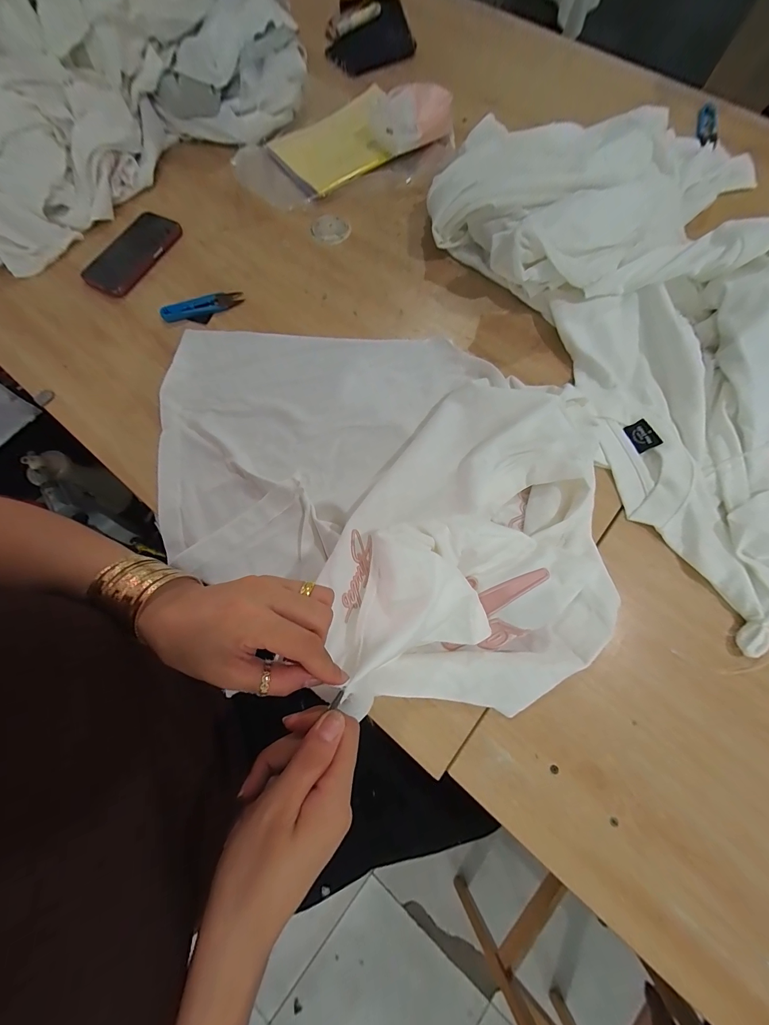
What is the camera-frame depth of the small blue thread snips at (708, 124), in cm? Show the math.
Edge pixels: (706, 102), (706, 145)
Real size parallel to the image plane: about 7.3 cm
Size in the image = 145 - 102 = 43 px
Focal length: about 340 px
Depth = focal length * real size / size in the image = 340 * 7.3 / 43 = 57.7 cm
